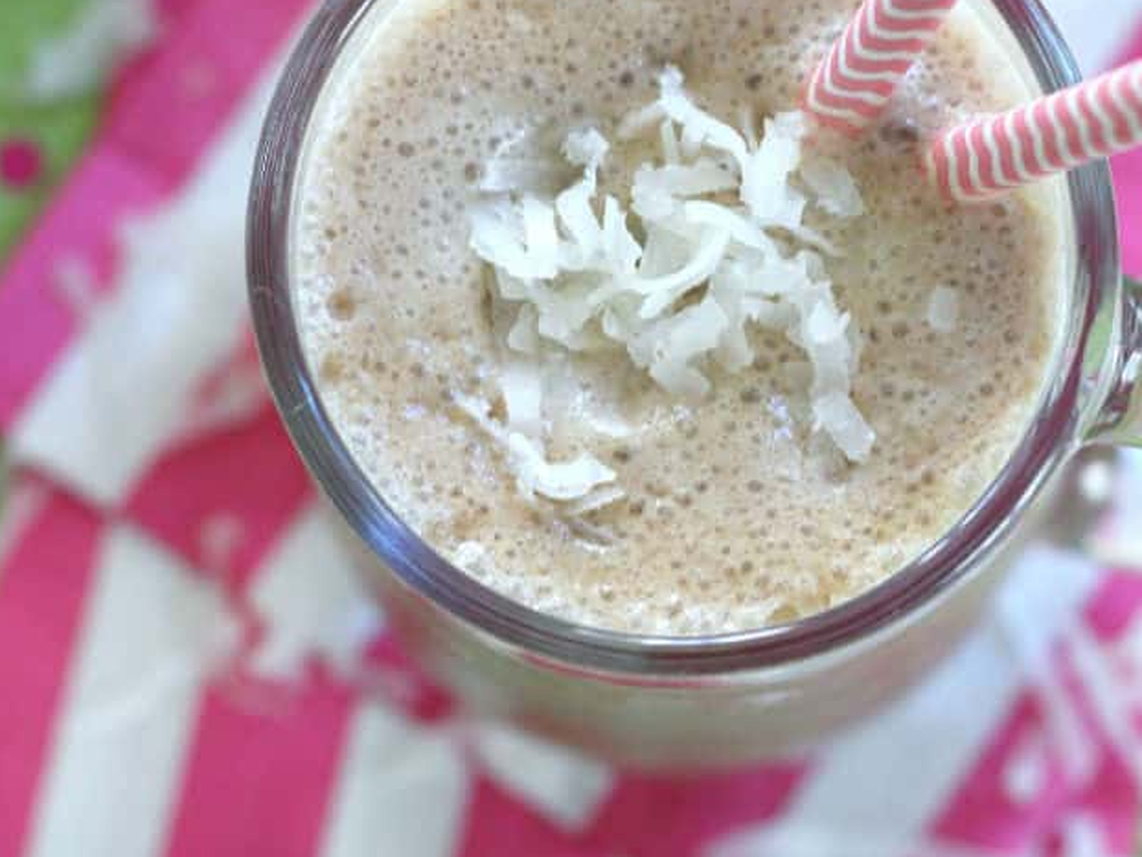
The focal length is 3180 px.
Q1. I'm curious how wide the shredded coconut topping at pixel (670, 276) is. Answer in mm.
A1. 39 millimetres

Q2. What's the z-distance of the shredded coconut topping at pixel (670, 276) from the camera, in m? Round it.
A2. 0.29 metres

